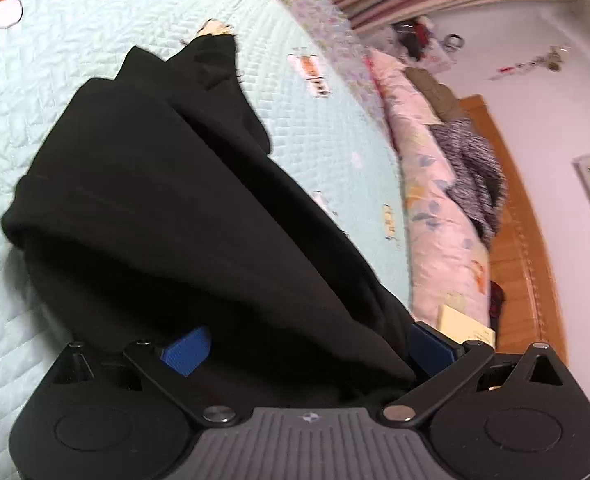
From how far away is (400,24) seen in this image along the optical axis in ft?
5.873

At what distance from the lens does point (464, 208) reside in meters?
0.868

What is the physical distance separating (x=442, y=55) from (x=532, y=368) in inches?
102.13

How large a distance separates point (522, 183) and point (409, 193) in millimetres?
808

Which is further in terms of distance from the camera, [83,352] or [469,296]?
[469,296]

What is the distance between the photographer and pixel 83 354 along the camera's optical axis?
0.077 m

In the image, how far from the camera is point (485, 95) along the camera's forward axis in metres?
1.636

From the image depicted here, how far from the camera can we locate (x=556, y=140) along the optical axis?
123.6cm

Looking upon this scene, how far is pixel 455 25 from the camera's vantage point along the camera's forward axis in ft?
5.878

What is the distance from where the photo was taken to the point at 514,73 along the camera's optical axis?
4.971ft

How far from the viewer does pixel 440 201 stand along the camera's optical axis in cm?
87.0

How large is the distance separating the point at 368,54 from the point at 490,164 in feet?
2.865

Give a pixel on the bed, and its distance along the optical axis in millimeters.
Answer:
[327,132], 575 millimeters

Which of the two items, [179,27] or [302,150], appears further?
[302,150]

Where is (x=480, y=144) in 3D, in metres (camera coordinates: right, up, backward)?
(0.729, 0.388, -1.013)

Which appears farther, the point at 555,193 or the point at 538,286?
the point at 555,193

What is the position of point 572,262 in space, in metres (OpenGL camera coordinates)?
(1.348, -0.092, -1.031)

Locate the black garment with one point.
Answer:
(162, 198)

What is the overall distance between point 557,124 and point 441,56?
1.074 metres
